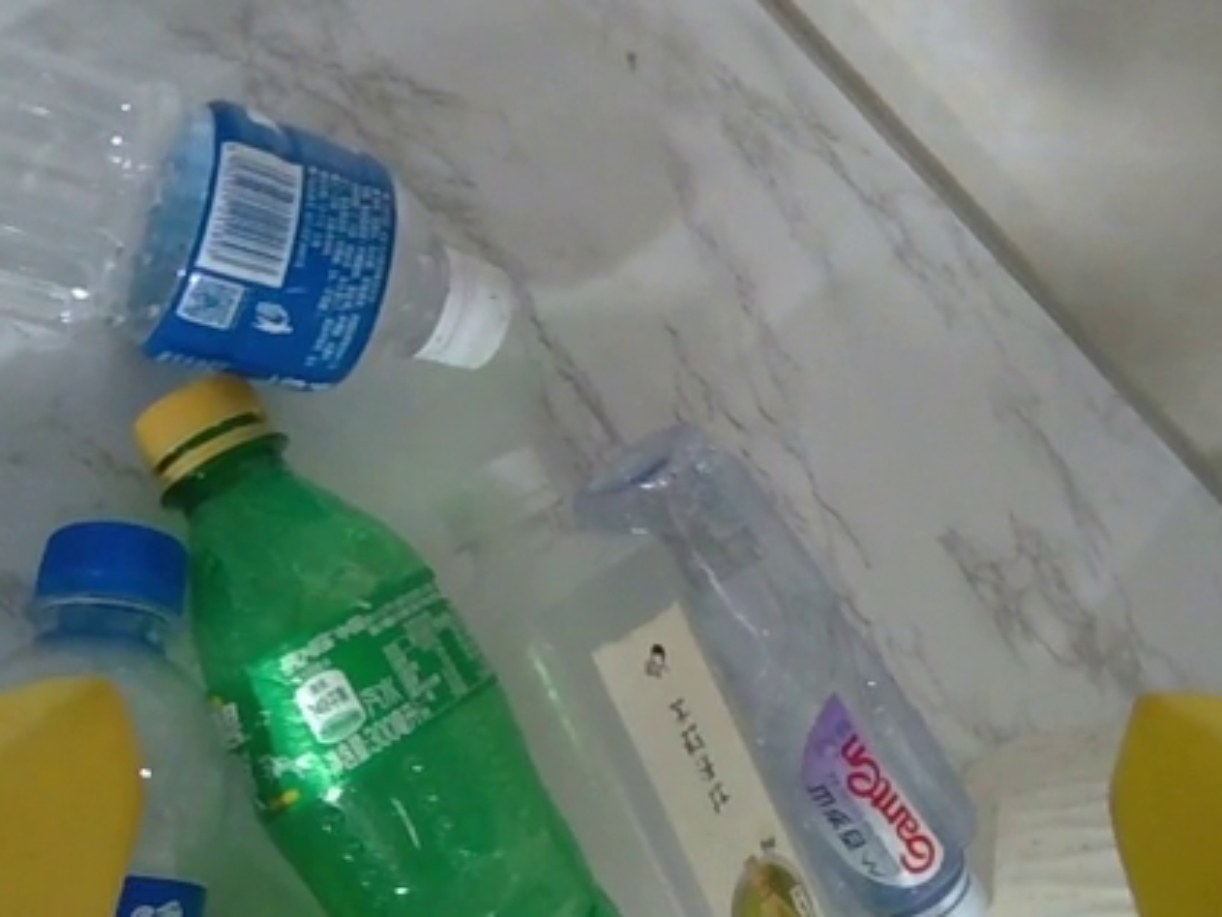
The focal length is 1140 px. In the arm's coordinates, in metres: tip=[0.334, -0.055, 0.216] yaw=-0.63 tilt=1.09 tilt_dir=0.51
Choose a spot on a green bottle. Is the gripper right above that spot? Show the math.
Green bottle: pixel (372, 773)
Where the gripper would land: (27, 824)
Offset right in the image ≈ 0.052 m
Offset up in the image ≈ 0.011 m
Image right, in the arm's axes = (cos(yaw), sin(yaw)) = (cos(-0.63), sin(-0.63)) = (0.808, -0.589)
Image up, in the arm's axes = (-sin(yaw), cos(yaw)) = (0.589, 0.808)
Move = offset right × image right + offset up × image up = 0.052 × (0.808, -0.589) + 0.011 × (0.589, 0.808) = (0.048, -0.022) m
New position = tip + move = (0.334, -0.055) + (0.048, -0.022) = (0.382, -0.077) m
Distance to move = √(0.048² + (-0.022)²) = 0.053 m
Lined up (within 0.02 m)? 0.053 ≥ 0.02, so no
